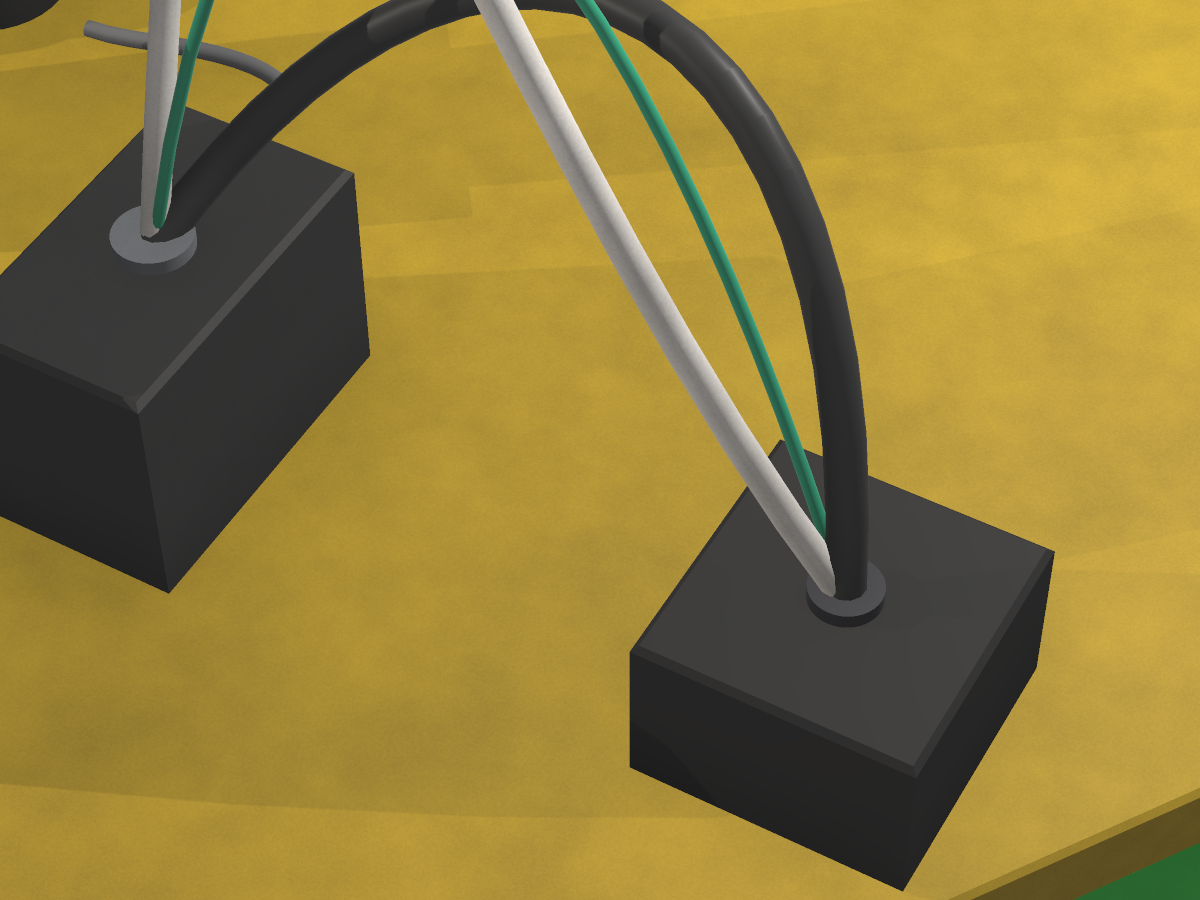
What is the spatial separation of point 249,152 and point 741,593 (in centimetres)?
20.1

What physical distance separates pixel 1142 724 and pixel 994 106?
278mm

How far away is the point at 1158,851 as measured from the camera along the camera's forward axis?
0.95 metres

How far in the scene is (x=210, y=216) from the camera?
0.97 metres

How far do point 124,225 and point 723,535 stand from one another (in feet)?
0.68

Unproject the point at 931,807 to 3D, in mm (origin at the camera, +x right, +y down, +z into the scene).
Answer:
(95, 102, 901)

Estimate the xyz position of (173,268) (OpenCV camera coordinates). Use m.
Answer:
(-0.130, -0.055, 0.959)

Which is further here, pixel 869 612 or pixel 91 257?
pixel 91 257

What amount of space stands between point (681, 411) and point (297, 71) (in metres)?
0.18

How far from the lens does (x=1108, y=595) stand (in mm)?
985

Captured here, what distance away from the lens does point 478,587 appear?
0.99 metres

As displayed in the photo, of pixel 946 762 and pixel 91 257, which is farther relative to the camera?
pixel 91 257

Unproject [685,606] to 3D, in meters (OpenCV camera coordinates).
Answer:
(0.025, 0.045, 0.906)

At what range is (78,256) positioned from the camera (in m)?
0.96

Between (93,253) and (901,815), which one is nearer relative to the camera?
(901,815)

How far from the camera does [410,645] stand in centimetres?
97.3

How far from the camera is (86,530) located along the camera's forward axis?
0.98 m

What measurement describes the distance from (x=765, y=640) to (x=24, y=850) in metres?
0.23

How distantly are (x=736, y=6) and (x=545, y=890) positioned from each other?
1.302 ft

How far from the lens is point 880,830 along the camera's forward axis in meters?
0.89

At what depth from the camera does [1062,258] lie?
108.4 centimetres
